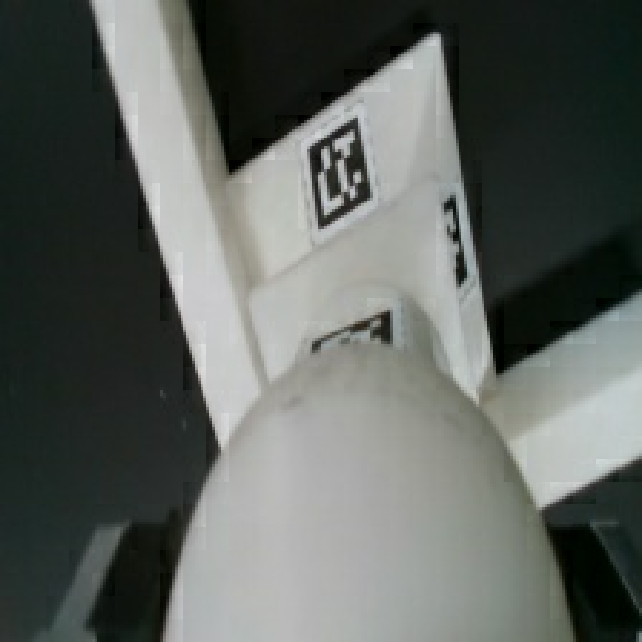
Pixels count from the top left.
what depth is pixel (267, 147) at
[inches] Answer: 7.2 inches
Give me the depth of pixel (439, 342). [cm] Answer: 12.4 centimetres
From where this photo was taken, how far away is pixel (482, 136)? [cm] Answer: 17.8 centimetres
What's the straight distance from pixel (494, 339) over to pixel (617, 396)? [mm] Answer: 46 millimetres
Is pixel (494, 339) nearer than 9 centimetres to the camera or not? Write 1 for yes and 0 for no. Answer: 0
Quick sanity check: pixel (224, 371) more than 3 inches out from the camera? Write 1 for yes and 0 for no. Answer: 1
